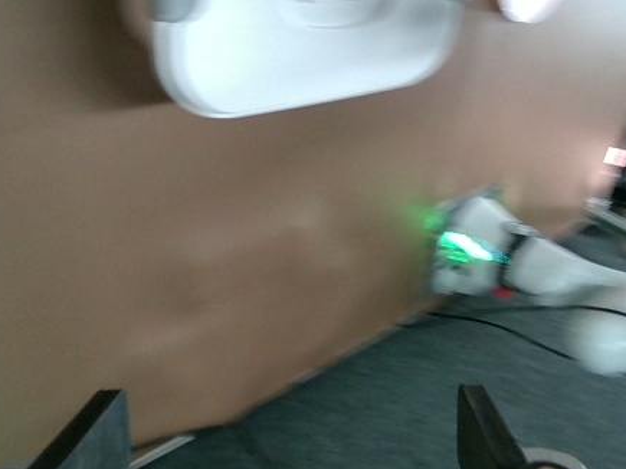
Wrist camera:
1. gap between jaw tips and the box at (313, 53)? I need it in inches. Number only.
15
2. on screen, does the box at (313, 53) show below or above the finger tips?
above
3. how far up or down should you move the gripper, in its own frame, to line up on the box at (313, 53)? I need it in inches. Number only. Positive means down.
-6
